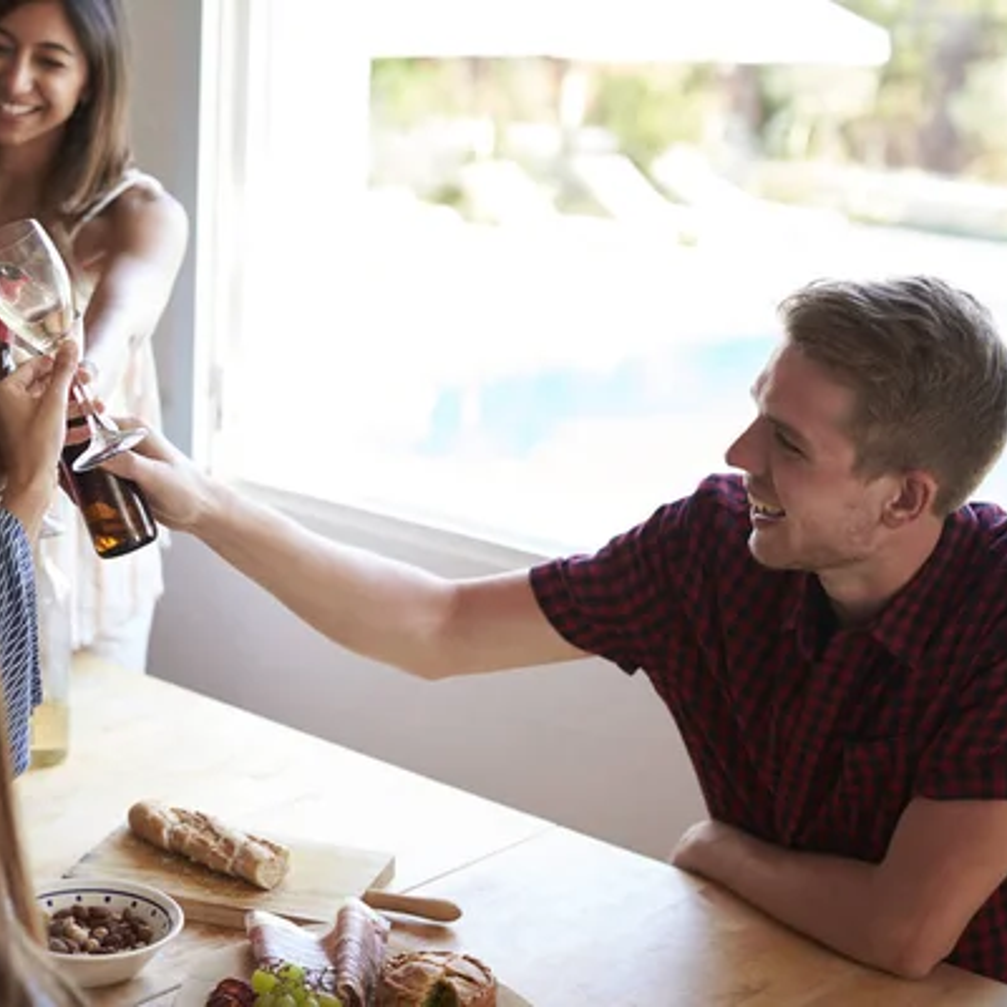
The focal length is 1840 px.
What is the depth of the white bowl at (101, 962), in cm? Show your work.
Opposite edges: (43, 913), (183, 913)
Actual size ≈ 11.4 cm
Size in the image = 183 - 43 = 140 px
Depth = focal length · actual size / size in the image = 1840 · 11.4 / 140 = 149.8 cm
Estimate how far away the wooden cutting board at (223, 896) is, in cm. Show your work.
Opposite edges: (70, 867), (386, 888)
Actual size ≈ 27.9 cm
Size in the image = √((386 - 70)² + (888 - 867)²) = 317 px
Depth = focal length · actual size / size in the image = 1840 · 27.9 / 317 = 161.9 cm
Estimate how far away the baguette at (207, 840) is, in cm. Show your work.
Opposite edges: (128, 809), (287, 873)
Actual size ≈ 15.1 cm
Size in the image = √((287 - 128)² + (873 - 809)²) = 171 px
Depth = focal length · actual size / size in the image = 1840 · 15.1 / 171 = 162.5 cm
